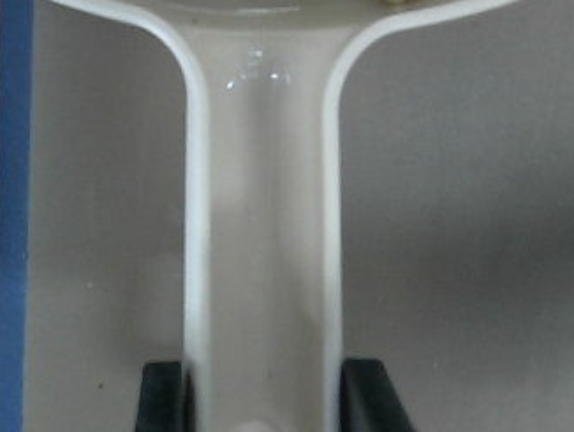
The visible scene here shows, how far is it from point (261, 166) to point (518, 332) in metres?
0.126

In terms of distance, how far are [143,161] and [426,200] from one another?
85 millimetres

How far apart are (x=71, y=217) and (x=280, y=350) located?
101mm

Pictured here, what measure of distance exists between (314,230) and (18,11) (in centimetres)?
12.1

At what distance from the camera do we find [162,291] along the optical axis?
247mm

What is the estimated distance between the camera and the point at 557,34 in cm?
24.7

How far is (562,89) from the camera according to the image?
249 mm

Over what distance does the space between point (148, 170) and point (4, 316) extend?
63 mm

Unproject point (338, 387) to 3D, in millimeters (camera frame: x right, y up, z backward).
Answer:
(10, -33, -160)

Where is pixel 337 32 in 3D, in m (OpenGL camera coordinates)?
(0.010, 0.037, -0.168)

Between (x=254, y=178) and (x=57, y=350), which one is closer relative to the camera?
(x=254, y=178)

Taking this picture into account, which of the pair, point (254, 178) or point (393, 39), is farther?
point (393, 39)

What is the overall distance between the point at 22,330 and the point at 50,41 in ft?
0.285

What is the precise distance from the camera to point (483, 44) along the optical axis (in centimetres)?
24.5

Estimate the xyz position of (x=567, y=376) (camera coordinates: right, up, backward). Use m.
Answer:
(0.086, -0.049, -0.264)

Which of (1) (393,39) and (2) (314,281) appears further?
(1) (393,39)

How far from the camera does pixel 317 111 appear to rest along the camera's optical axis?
0.168 metres

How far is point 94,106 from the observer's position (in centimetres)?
23.6

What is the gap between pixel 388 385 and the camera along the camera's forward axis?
5.62 inches

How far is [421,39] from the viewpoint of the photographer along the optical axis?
0.797 feet

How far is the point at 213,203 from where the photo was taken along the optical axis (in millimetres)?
166
